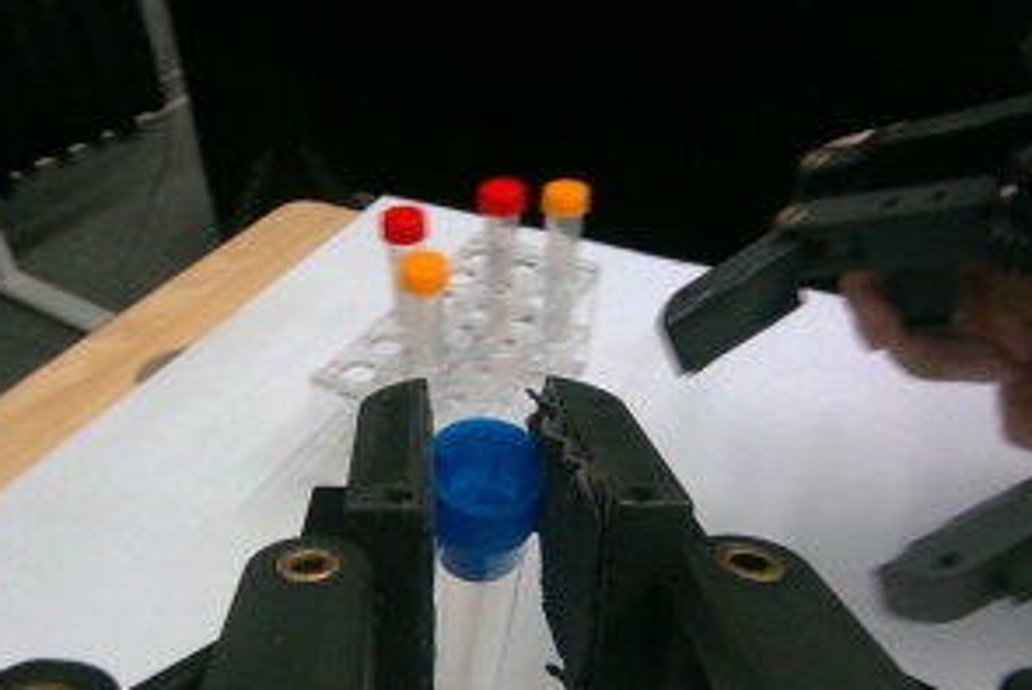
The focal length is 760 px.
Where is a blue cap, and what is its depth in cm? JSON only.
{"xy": [488, 457], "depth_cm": 9.5}
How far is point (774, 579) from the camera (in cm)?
6.9
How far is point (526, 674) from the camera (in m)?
0.31
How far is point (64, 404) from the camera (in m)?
0.49
